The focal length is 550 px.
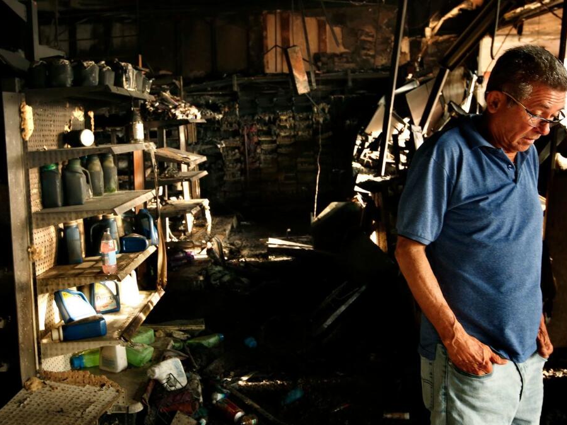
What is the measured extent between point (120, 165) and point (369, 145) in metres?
4.13

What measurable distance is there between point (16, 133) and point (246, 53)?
844 cm

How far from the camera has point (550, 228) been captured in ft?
11.1

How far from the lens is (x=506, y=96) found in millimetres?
1752

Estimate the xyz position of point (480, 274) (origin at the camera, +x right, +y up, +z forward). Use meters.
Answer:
(0.63, -0.20, 1.74)

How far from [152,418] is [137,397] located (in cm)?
20

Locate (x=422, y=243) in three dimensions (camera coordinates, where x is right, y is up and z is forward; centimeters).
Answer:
(44, -10, 171)

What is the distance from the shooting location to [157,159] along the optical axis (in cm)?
608

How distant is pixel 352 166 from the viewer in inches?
339

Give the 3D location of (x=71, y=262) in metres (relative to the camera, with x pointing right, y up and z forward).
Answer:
(-1.31, -0.31, 3.50)

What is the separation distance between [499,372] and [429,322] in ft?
0.87

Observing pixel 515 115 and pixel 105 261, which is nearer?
pixel 515 115

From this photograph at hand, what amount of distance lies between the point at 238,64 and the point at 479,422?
33.0 ft

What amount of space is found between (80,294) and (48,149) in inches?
37.6

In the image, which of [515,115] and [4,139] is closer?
[515,115]

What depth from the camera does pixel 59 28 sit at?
11.0 meters

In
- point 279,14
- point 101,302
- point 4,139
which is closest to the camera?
point 4,139

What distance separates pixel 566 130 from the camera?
3.94 metres

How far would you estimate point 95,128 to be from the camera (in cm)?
613

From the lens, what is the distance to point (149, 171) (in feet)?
22.2

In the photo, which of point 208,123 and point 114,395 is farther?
point 208,123

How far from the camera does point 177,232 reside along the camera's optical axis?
715 centimetres

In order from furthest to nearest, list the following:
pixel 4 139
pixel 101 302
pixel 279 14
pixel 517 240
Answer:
1. pixel 279 14
2. pixel 101 302
3. pixel 4 139
4. pixel 517 240
